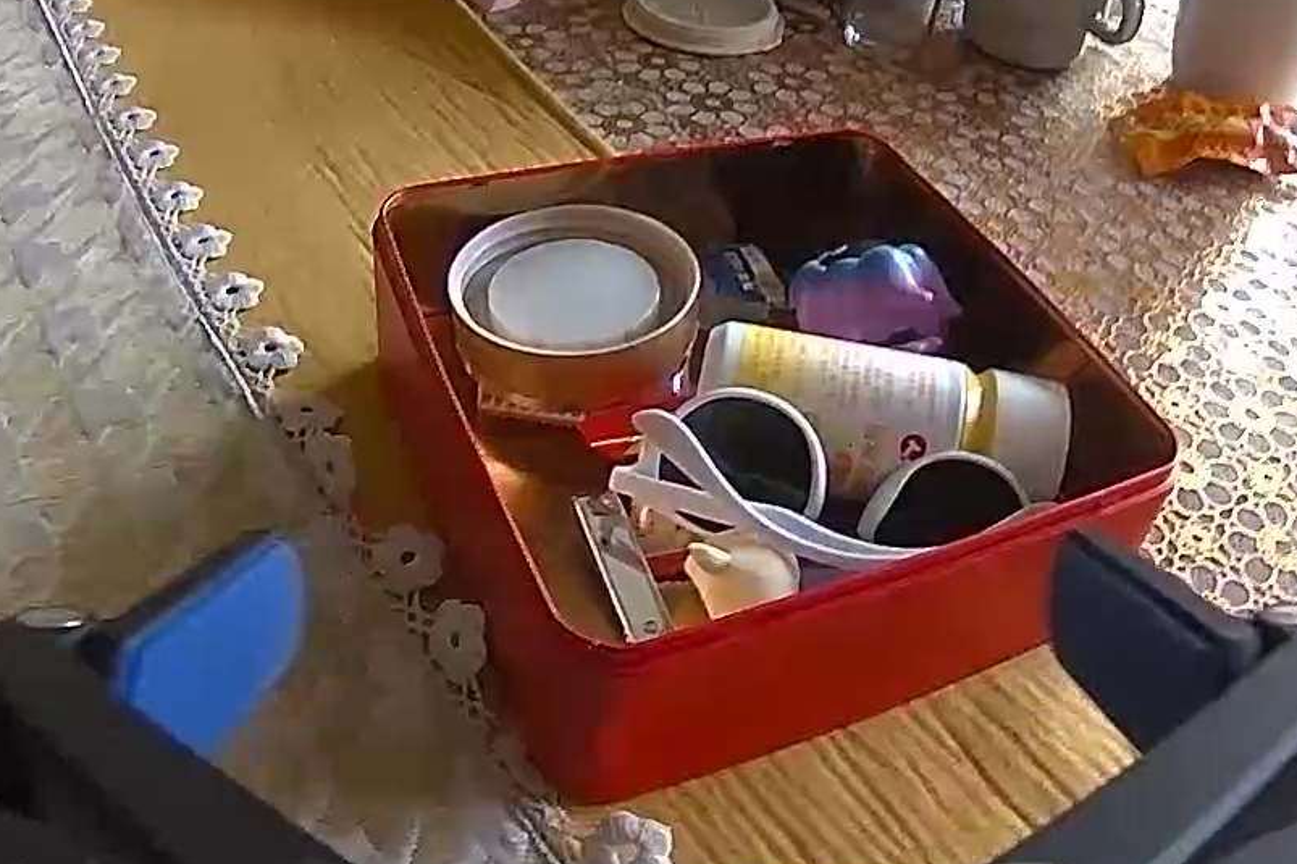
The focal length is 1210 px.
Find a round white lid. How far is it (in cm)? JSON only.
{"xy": [692, 10], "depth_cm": 62.9}
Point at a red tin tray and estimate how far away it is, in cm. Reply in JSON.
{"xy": [621, 717], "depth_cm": 25.2}
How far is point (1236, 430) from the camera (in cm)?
41.5
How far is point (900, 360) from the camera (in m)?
0.340
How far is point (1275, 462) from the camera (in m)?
0.402
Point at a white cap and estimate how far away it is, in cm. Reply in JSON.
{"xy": [1024, 419], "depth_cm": 33.0}
